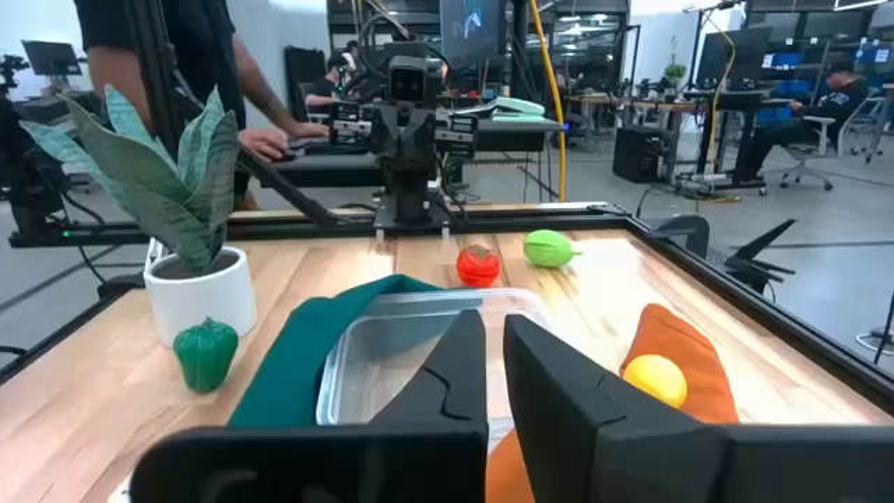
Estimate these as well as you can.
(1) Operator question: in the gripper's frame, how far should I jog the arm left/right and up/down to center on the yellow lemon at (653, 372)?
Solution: right by 14.7 cm, then down by 14.5 cm
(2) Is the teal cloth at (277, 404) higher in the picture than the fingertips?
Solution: no
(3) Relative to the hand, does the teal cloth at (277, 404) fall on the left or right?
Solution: left
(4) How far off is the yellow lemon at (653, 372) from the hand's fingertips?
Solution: ~28.1 cm
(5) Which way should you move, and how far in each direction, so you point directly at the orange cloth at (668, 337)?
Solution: right by 18.6 cm, then down by 14.9 cm
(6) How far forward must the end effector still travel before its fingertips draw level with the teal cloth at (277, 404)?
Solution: ~13.7 cm
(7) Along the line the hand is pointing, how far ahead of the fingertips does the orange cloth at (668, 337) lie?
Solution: ~24.8 cm
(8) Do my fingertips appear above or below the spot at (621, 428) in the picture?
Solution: above
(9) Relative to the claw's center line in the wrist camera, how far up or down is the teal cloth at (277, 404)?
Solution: down by 13.2 cm
